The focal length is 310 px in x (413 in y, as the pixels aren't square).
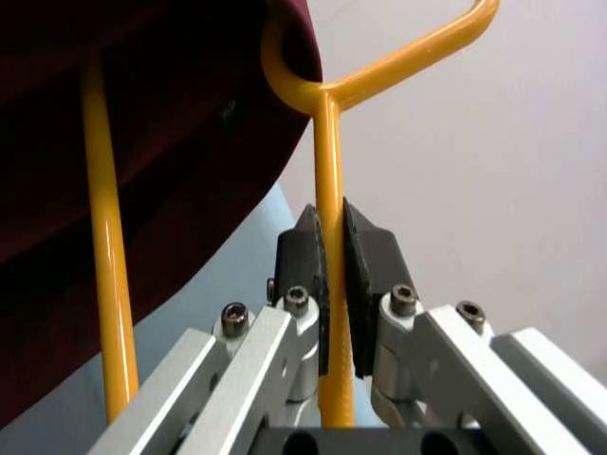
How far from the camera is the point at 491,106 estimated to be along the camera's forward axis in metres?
0.642

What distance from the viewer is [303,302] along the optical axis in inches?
3.26

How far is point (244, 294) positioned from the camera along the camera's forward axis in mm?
512

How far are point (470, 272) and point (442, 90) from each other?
29.5cm

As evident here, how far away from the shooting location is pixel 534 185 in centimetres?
62.7

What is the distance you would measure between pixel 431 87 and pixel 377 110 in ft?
0.389

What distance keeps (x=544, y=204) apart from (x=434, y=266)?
243mm

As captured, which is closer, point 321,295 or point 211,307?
point 321,295

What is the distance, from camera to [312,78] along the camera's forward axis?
0.496ft

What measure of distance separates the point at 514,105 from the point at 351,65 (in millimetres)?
348

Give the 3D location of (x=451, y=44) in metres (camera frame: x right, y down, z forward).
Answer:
(0.069, -0.063, 0.138)

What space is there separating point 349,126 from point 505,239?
0.367 meters

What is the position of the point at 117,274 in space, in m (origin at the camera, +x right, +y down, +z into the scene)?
(-0.078, 0.014, 0.131)

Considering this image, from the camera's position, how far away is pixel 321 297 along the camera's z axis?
3.56 inches

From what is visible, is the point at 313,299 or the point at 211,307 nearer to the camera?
the point at 313,299

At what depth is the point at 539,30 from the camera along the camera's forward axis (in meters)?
0.640

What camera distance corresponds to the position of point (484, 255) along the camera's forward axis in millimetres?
629

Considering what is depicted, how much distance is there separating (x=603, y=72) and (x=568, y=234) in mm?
260

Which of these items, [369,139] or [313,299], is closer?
[313,299]

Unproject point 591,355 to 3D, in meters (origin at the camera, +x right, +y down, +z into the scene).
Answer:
(0.576, 0.187, 0.601)

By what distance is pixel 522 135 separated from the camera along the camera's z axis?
0.634m
